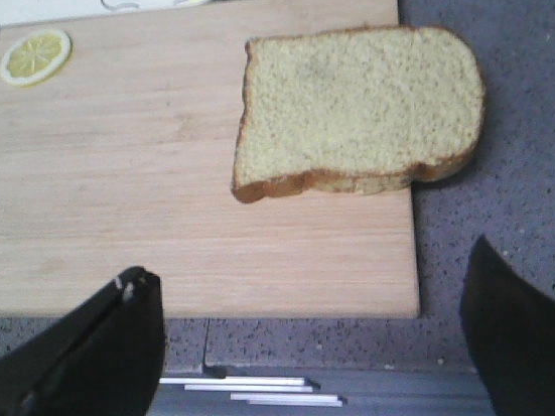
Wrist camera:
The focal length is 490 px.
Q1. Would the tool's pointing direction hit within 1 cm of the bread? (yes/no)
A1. no

